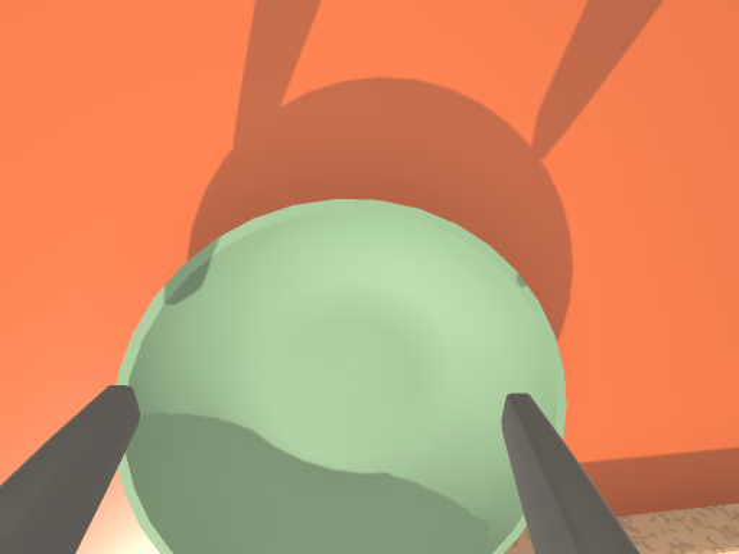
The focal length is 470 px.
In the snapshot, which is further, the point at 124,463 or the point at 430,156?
the point at 430,156

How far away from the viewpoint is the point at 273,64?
5.85 inches

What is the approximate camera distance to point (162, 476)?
140mm

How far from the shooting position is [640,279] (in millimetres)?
175

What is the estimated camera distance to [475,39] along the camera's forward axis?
0.508 ft

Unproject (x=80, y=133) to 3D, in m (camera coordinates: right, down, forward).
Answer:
(-0.090, -0.045, 0.145)

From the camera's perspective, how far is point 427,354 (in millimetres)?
165

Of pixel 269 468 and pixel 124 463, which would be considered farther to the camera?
pixel 269 468

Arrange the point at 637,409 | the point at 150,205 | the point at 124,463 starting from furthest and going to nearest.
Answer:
the point at 637,409 → the point at 150,205 → the point at 124,463

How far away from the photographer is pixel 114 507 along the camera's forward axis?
0.163m

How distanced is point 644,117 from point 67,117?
0.192 m

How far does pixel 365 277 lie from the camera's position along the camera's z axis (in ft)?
0.509

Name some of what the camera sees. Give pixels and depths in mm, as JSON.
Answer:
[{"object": "bowl", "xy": [335, 388], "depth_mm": 162}]

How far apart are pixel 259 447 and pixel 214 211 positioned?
82mm

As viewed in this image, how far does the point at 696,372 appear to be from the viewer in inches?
7.22

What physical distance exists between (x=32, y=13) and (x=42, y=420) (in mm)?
128

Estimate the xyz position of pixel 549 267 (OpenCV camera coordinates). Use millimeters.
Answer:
(65, -3, 170)

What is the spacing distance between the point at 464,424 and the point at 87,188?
0.485ft
